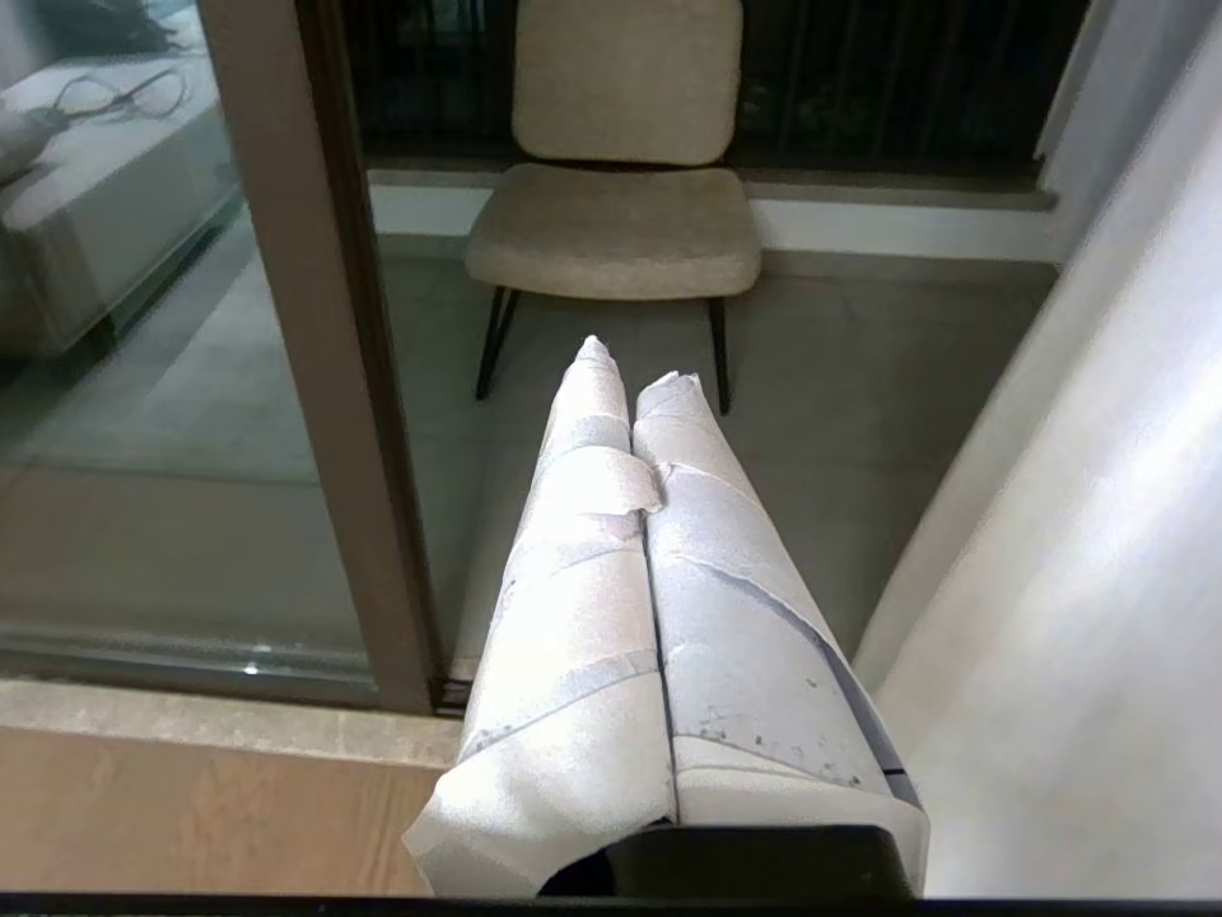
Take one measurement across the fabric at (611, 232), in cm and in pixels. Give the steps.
Actual span ≈ 61.6 cm
Edges: (473, 228), (757, 237)
Span in the image = √((757 - 473)² + (237 - 228)²) = 284 px
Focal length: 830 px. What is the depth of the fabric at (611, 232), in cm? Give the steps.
Depth = focal length · actual span / span in the image = 830 · 61.6 / 284 = 180.0 cm
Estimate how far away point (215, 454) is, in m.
1.024
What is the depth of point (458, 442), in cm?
186.1
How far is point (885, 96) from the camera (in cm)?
218.3
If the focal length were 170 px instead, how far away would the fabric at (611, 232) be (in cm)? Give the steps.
Depth = focal length · actual span / span in the image = 170 · 61.6 / 284 = 36.9 cm
